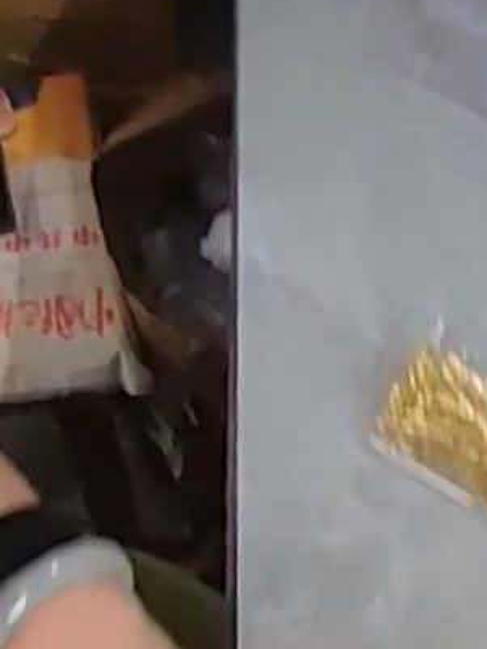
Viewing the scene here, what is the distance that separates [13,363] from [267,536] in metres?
0.370

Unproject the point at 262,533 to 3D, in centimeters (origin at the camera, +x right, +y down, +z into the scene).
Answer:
(0.7, 7.6, 39.3)

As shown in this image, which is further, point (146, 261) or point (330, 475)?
point (146, 261)

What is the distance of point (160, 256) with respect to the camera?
905 millimetres

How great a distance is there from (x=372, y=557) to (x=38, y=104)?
0.544 metres

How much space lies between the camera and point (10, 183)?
777 mm

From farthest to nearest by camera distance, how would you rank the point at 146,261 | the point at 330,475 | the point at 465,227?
the point at 146,261, the point at 465,227, the point at 330,475

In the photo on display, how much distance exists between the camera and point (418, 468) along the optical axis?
386mm

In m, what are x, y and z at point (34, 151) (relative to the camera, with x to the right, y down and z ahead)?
(-0.159, -0.132, 0.828)

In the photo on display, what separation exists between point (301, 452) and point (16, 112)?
0.500 meters

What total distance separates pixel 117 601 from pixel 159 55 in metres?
0.605

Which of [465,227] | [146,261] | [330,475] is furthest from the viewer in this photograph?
[146,261]

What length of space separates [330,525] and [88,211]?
44.2cm

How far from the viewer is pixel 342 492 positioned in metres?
0.400

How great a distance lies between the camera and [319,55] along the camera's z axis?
498 millimetres

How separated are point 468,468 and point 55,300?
418 millimetres

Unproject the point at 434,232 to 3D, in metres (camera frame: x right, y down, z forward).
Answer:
(0.081, -0.039, 0.456)

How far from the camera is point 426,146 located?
475 millimetres

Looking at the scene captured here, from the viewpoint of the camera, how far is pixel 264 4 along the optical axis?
0.514 meters

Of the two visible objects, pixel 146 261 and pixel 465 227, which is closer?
pixel 465 227

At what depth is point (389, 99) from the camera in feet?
1.597

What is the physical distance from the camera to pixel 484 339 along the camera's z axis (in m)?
0.435
